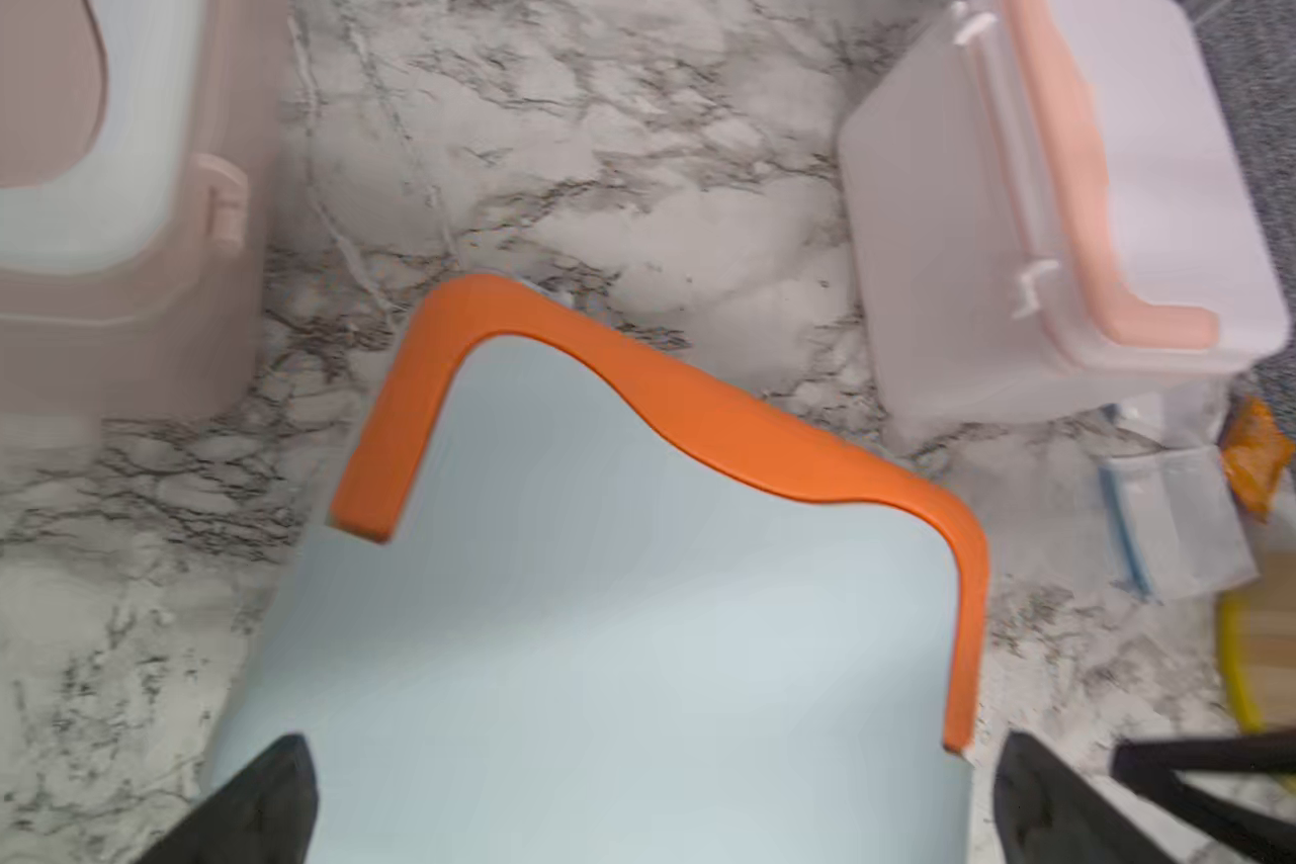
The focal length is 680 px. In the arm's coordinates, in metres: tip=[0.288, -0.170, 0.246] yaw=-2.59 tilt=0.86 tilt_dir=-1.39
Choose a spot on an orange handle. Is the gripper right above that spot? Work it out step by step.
Orange handle: at (700, 416)
Spot straight below the gripper: (508, 703)
Offset right in the image ≈ 0.057 m
Offset up in the image ≈ 0.075 m
Image right, in the arm's axes = (cos(yaw), sin(yaw)) = (cos(-2.59), sin(-2.59)) = (-0.852, -0.524)
Image up, in the arm's axes = (-sin(yaw), cos(yaw)) = (0.524, -0.852)
Move = offset right × image right + offset up × image up = 0.057 × (-0.852, -0.524) + 0.075 × (0.524, -0.852) = (-0.009, -0.094) m
New position = tip + move = (0.288, -0.170) + (-0.009, -0.094) = (0.279, -0.264) m
Distance to move = √((-0.009)² + (-0.094)²) = 0.094 m
Lined up (within 0.02 m)? 0.094 ≥ 0.02, so no
